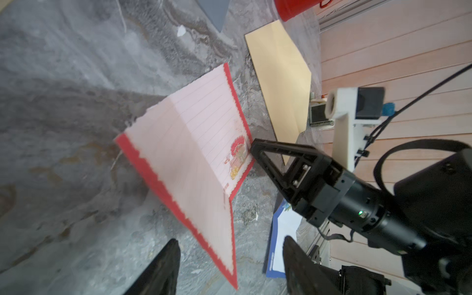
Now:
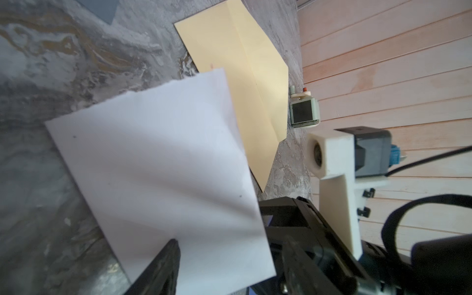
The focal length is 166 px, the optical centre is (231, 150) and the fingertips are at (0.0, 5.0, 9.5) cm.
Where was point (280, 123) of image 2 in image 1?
[301, 117]
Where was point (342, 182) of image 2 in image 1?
[346, 119]
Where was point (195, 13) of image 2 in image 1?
[254, 29]
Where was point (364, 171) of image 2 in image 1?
[362, 113]
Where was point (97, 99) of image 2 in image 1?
[213, 69]
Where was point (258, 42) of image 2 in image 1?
[290, 52]
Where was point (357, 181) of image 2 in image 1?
[356, 118]
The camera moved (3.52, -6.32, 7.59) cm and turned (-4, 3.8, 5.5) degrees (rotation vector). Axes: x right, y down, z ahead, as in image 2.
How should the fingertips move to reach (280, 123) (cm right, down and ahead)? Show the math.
Match in image 1: (301, 117)
Lens distortion: small
Corrected for the turn = (301, 117) rotated by (4, -3.8, -5.5) degrees = (286, 100)
Parallax in y = 100 - 123 = -23 px
Pixels from centre = 100 - 150 = -50 px
Depth = (focal length * move down - pixels from centre * move ahead) / parallax = (166 * (-6.32) - (-50) * 7.59) / (-23) = (-1049.12 - (-379.5)) / (-23) = -669.62 / (-23) = 29.1 cm
Right of the camera ≈ 8.5 cm
Down from the camera ≈ -4.4 cm
From the fingertips = (right, down, depth) - fingertips = (8.5, -4.4, 29.1) - (0.0, 5.0, 9.5) = (8.5, -9.4, 19.6) cm
Between the fingers? no
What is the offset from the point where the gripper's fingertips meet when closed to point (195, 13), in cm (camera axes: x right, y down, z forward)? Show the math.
Match in image 1: (254, 29)
Lens distortion: small
Corrected for the turn = (254, 29) rotated by (4, -3.8, -5.5) degrees = (231, 10)
Parallax in x = 231 - 195 = 36 px
Pixels from centre = 231 - 231 = 0 px
Depth = (focal length * move right - pixels from centre * move ahead) / parallax = (166 * 3.52 - 0 * 7.59) / 36 = (584.32 - 0) / 36 = 584.32 / 36 = 16.2 cm
Right of the camera ≈ -3.6 cm
Down from the camera ≈ -12.6 cm
From the fingertips = (right, down, depth) - fingertips = (-3.6, -12.6, 16.2) - (0.0, 5.0, 9.5) = (-3.6, -17.6, 6.7) cm
Between the fingers? no
